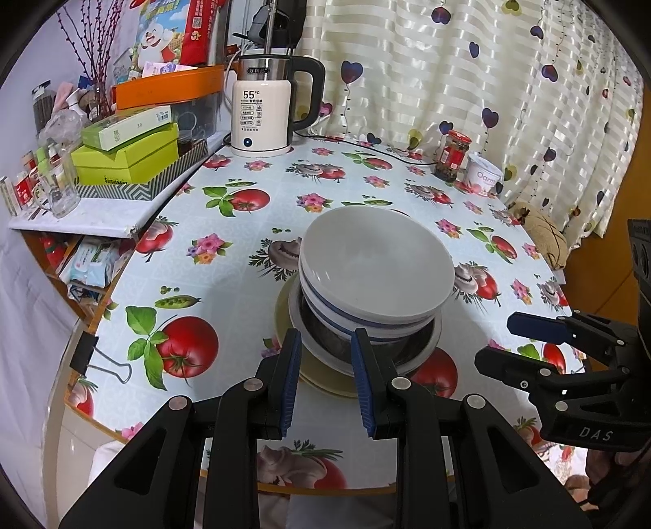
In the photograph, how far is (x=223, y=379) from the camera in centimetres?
19.6

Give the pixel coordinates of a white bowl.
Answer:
(378, 269)

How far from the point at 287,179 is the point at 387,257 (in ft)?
1.053

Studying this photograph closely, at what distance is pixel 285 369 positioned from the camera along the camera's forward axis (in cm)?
8.7

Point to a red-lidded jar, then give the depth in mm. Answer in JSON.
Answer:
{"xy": [451, 156], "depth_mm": 522}

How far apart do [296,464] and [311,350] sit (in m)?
0.101

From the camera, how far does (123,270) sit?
0.249 metres

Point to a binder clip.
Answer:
[87,357]

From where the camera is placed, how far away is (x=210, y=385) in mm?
190

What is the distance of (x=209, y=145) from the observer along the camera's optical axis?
540 mm

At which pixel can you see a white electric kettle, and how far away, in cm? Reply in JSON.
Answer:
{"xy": [263, 118], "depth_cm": 43.4}

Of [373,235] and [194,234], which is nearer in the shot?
[373,235]

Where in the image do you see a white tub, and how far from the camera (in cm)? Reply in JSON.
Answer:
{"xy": [483, 179], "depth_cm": 53.1}

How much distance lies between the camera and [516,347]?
0.254m

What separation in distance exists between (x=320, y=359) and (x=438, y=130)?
69.5 centimetres

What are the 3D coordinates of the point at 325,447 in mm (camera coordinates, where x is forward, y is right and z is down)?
(169, 2, 142)

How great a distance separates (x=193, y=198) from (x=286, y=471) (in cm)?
40.0

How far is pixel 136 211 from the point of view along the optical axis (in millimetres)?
333

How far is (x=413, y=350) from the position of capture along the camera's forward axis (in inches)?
6.85

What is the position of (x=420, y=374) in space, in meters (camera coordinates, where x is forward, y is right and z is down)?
(0.223, 0.096, 0.101)

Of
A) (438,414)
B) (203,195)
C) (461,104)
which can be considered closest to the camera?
(438,414)

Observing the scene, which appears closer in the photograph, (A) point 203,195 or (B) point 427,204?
(A) point 203,195

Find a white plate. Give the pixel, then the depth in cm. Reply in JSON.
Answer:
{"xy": [424, 353], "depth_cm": 17.2}
